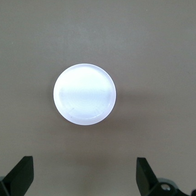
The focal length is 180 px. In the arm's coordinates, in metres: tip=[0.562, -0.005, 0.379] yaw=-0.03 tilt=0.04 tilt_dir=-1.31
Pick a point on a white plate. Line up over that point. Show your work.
White plate: at (84, 94)
Going straight down, the gripper lands at: (91, 97)
Gap right in the image ≈ -0.020 m
Gap up in the image ≈ 0.012 m
Image right, in the arm's axes = (cos(yaw), sin(yaw)) = (cos(-0.03), sin(-0.03)) = (1.000, -0.030)
Image up, in the arm's axes = (-sin(yaw), cos(yaw)) = (0.030, 1.000)
Move = gap right * image right + gap up * image up = -0.020 * (1.000, -0.030) + 0.012 * (0.030, 1.000) = (-0.020, 0.013) m
New position = tip + move = (0.562, -0.005) + (-0.020, 0.013) = (0.542, 0.008) m
Length of the move = sqrt((-0.020)^2 + 0.013^2) = 0.024 m
Lined up already (within 0.02 m)? 0.024 >= 0.02, so no
